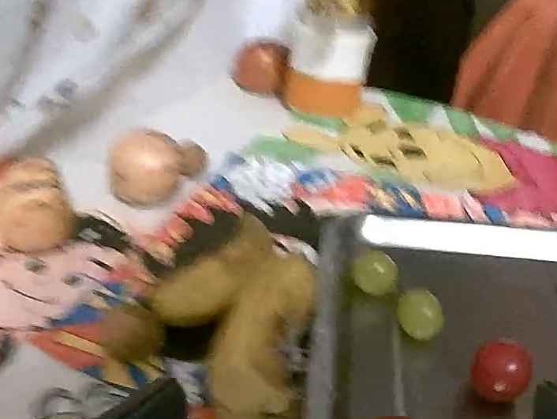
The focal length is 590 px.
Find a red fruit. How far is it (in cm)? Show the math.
Position in the image: (500, 367)
Edges: (501, 339), (501, 402)
Size in pixels = 402 - 339 = 63 px
Actual size ≈ 3.0 cm
Depth = focal length × actual size / size in pixels = 590 × 3.0 / 63 = 28.1 cm
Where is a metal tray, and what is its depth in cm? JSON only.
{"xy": [552, 292], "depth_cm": 35.8}
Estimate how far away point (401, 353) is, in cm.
29.4
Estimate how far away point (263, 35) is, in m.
0.663
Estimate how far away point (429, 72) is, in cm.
84.7
